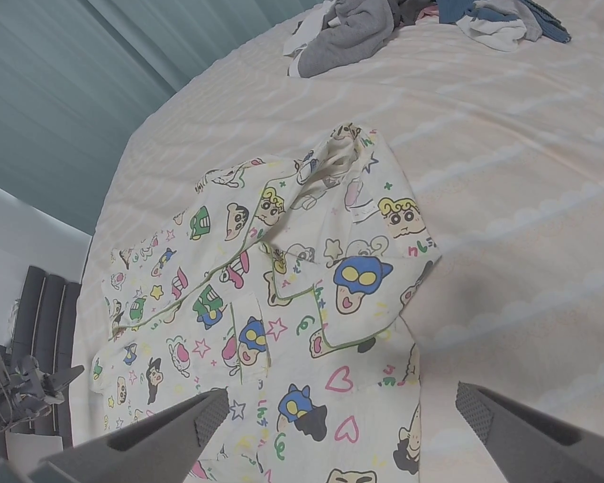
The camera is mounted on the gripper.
Taking depth into account, what's the distance between the spot at pixel (397, 298) and the spot at pixel (207, 101)?
~80.2 centimeters.
For this image, determine the depth of the spot at pixel (111, 286).
~44.1 centimeters.
Looking at this photo, what's the depth of the spot at pixel (397, 298)?
~17.4 centimeters.
what is distance of the spot at pixel (377, 142) to the camera
~25.7 centimeters.
Depth to the spot at pixel (534, 271), please.
~14.5 centimeters.
Tell me whether the spot at pixel (207, 101) is closer to the camera than the spot at pixel (159, 279).
No.
Estimate depth: the spot at pixel (340, 468).
~14.3 centimeters.
